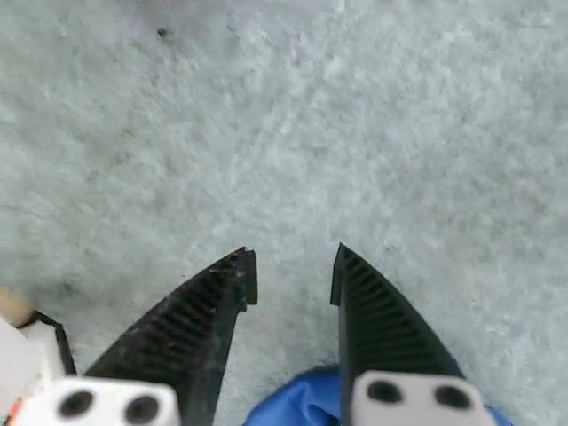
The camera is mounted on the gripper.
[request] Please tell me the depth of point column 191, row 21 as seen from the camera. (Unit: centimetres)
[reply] 18.3 centimeters
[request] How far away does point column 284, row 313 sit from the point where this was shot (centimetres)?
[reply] 24.8 centimeters
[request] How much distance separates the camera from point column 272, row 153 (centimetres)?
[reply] 20.8 centimeters
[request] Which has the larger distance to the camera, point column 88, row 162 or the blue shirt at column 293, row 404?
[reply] the blue shirt at column 293, row 404
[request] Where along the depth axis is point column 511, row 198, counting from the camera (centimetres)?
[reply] 22.0 centimeters
